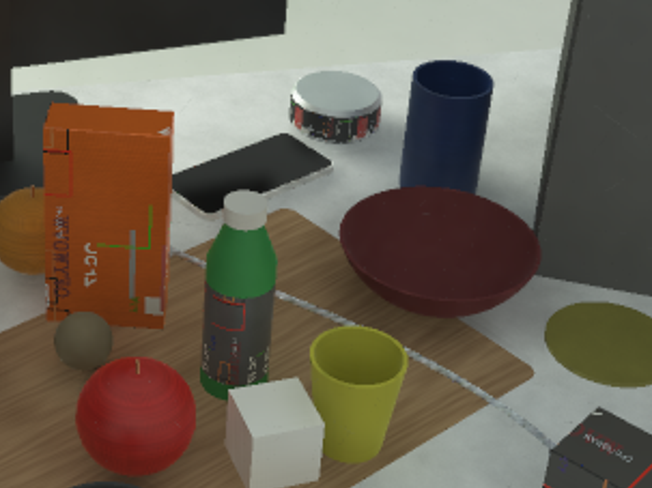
1. Is the bottle near <237, 297> located more distant from the camera compared to the bowl near <440, 250>?
no
2. Give me the range from the camera to the point at <190, 181>. Use centimeters.
132.6
3. How far away does the point at <547, 431> sit from the point where this was shot? Use centimeters.
111.1
4. What's the straight distance from the bowl near <440, 250> over to the bottle near <237, 297>? Use centimeters.
27.3
5. From the camera, how far is the point at <52, 224>? Use centimeters.
111.1
6. whether the point at <375, 91> is farther from the viewer than the point at <577, 80>
yes
